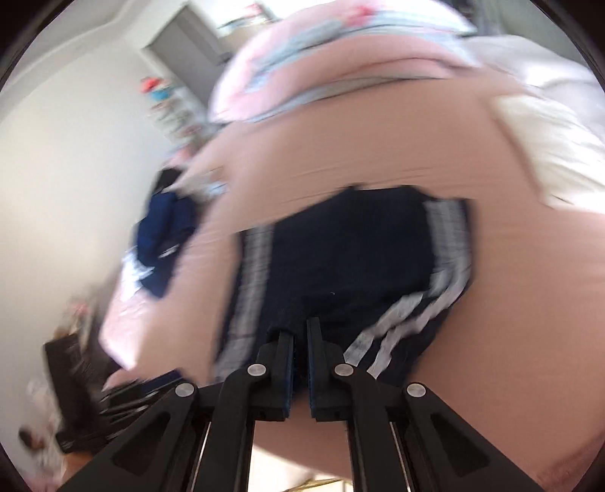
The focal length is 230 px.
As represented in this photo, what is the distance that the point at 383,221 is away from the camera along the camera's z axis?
240mm

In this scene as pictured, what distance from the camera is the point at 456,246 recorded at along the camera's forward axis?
0.19m

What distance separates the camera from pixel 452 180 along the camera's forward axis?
0.24 metres

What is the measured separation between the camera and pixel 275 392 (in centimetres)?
7.2

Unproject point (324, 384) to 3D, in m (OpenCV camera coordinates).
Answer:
(0.007, 0.043, 0.074)

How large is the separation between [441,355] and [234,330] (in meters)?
0.24

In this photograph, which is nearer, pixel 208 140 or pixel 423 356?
pixel 423 356

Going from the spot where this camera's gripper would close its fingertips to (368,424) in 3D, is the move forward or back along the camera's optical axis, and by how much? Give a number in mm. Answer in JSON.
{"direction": "back", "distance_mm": 77}

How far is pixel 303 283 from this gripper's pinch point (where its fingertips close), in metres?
0.13

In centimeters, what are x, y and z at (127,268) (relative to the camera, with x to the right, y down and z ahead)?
(-55.2, 2.0, 58.3)

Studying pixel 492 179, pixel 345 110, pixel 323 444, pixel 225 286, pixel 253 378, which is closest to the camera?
pixel 253 378

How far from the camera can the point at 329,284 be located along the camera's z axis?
23.9cm

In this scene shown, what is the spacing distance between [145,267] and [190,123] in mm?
2463

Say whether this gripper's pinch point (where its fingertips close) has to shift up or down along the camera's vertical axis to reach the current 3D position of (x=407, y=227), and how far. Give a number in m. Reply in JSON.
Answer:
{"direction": "up", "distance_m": 0.071}

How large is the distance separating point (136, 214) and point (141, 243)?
5.713 ft

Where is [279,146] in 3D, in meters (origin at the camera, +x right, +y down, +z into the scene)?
(-0.063, -0.304, 0.563)

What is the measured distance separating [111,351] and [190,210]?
1.669 feet

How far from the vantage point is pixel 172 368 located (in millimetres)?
315

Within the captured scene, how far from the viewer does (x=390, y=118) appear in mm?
388

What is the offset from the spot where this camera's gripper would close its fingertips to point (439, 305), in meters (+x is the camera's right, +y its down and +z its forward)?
(0.112, -0.001, 0.038)

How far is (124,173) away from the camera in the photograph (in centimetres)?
162.6

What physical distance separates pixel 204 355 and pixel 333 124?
1.776ft

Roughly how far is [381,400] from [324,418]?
0.02 meters

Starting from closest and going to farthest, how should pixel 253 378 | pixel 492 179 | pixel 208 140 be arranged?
pixel 253 378, pixel 492 179, pixel 208 140

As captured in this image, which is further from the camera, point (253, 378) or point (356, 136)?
point (356, 136)

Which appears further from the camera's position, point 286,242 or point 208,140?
point 208,140

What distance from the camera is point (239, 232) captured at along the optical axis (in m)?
0.41
